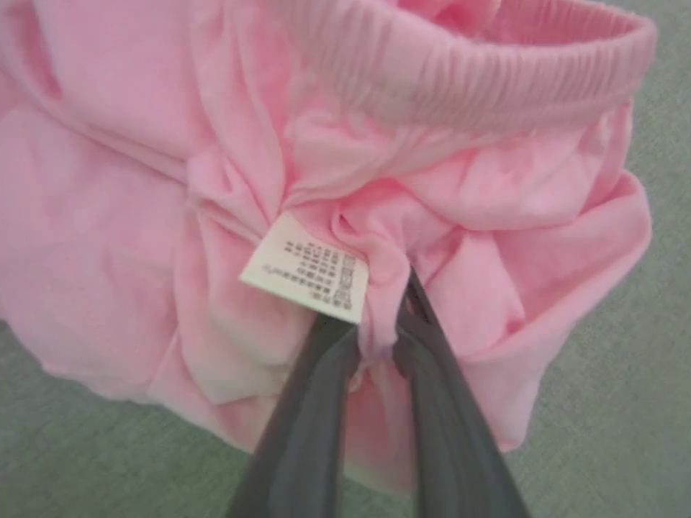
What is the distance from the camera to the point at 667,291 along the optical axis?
12.9 cm

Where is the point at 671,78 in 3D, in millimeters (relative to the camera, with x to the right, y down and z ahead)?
(149, -83, 144)

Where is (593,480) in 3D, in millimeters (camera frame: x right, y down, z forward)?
(85, 77, 116)

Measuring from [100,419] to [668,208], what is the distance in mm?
214

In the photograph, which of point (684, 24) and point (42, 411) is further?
point (684, 24)

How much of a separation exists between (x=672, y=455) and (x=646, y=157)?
0.118 m

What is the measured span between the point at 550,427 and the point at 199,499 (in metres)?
0.113

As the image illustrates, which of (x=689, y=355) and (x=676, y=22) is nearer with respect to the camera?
(x=689, y=355)

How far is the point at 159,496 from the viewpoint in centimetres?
9.9

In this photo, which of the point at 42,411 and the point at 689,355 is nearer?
the point at 42,411

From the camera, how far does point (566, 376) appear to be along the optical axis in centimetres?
12.1

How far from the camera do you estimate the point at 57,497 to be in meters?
0.095

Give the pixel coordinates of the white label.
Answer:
[306,270]

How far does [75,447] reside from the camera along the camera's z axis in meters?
0.097

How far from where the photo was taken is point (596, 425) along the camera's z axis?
0.389ft

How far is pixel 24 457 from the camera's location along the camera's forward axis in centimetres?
9.5

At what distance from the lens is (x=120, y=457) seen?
99 millimetres

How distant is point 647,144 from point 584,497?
14.0 cm
